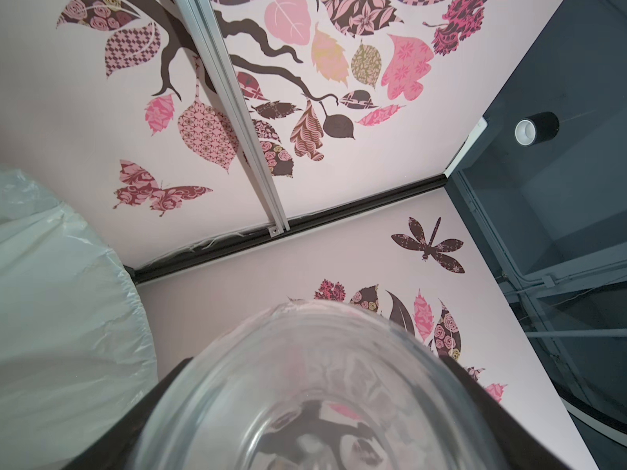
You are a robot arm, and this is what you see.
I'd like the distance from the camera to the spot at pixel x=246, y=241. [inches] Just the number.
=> 31
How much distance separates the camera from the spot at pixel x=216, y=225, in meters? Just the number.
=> 0.72
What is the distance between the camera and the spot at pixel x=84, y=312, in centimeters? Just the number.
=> 23
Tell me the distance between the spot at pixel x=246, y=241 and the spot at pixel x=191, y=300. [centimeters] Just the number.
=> 22
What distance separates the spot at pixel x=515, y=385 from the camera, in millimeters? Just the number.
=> 634
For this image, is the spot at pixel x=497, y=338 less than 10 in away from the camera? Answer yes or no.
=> No.
